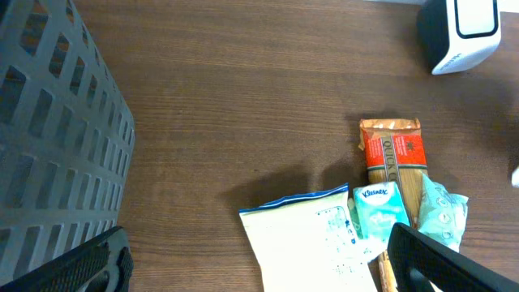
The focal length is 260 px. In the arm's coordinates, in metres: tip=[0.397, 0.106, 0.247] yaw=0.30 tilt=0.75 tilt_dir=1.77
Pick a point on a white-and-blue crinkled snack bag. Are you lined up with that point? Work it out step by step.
White-and-blue crinkled snack bag: pixel (443, 209)
Where the gripper would land if lowered straight down: (239, 228)
Offset right in the picture: about 0.241 m
Offset up in the picture: about 0.025 m
Picture right, in the arm's axes = (cos(yaw), sin(yaw)) = (cos(0.30), sin(0.30)) = (0.955, 0.296)
Picture up, in the arm's axes = (-sin(yaw), cos(yaw)) = (-0.296, 0.955)
Move = offset right * picture right + offset up * picture up = 0.241 * (0.955, 0.296) + 0.025 * (-0.296, 0.955) = (0.223, 0.095) m
New position = tip + move = (0.397, 0.106) + (0.223, 0.095) = (0.620, 0.201) m
Distance to move = sqrt(0.223^2 + 0.095^2) = 0.242 m
Lined up (within 0.02 m)? 0.242 >= 0.02, so no
